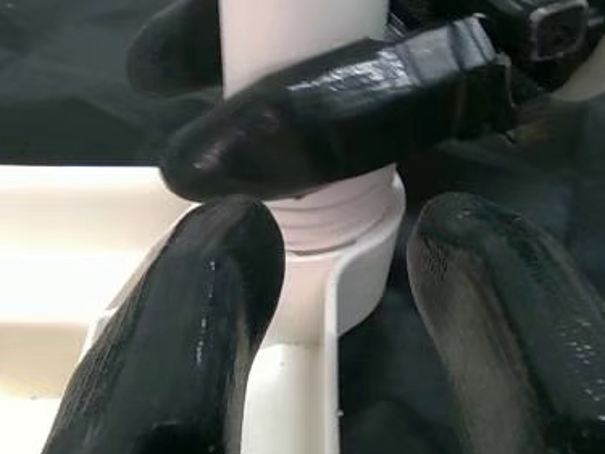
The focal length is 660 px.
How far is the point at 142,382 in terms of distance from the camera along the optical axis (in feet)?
0.199

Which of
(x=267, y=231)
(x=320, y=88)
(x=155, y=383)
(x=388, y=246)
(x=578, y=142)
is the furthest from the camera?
(x=578, y=142)

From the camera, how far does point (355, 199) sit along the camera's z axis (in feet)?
0.530

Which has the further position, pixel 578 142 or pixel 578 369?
pixel 578 142

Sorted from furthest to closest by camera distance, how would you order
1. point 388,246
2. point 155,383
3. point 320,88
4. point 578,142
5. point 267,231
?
point 578,142, point 388,246, point 320,88, point 267,231, point 155,383

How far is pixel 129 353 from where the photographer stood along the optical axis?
64mm

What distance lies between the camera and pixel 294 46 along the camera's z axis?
0.136 meters

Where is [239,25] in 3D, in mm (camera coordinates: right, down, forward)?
(-14, -44, 140)

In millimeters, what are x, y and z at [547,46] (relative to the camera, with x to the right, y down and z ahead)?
(49, -37, 132)

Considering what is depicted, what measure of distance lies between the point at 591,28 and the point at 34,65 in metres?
0.266

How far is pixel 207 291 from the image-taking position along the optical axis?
0.231ft

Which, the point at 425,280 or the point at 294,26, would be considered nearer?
the point at 425,280

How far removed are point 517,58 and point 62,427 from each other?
0.368 ft

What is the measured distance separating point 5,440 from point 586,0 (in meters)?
0.172

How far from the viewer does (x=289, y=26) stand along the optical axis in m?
0.134

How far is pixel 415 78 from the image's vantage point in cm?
13.0

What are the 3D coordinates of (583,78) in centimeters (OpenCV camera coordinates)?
(6.8, -3.6, 15.8)

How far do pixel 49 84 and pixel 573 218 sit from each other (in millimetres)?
239

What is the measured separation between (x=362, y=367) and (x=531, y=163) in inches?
5.09

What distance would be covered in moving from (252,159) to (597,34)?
0.272 ft

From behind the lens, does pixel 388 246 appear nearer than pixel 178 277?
No

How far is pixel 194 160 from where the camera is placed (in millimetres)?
135

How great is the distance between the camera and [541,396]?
2.44 inches
